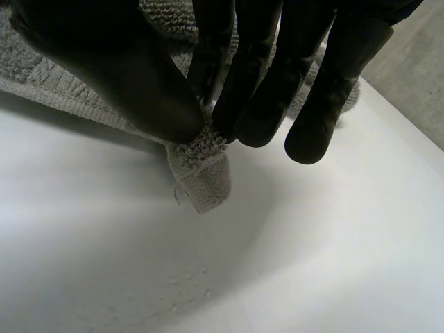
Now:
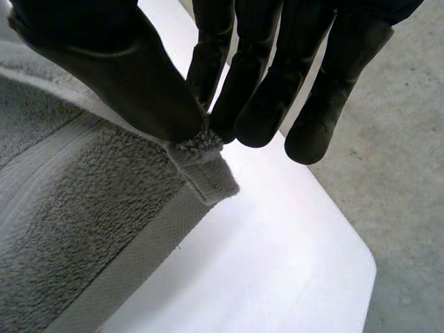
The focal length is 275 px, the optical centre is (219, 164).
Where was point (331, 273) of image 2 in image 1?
out of view
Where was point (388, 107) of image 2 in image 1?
out of view
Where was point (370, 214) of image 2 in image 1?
out of view
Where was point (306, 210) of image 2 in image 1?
out of view
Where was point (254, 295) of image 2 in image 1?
out of view
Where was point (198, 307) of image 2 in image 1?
out of view
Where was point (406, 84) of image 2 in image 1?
out of view
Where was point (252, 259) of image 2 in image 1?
out of view
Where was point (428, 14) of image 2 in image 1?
out of view
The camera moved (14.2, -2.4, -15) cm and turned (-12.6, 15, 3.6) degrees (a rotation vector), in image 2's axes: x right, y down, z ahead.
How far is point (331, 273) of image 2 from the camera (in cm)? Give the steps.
Match in image 1: out of view, so can't triangulate
Depth by eye ≈ 48.4 cm
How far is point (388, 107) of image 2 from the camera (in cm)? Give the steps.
Match in image 1: out of view, so can't triangulate
Depth by eye ≈ 54.2 cm
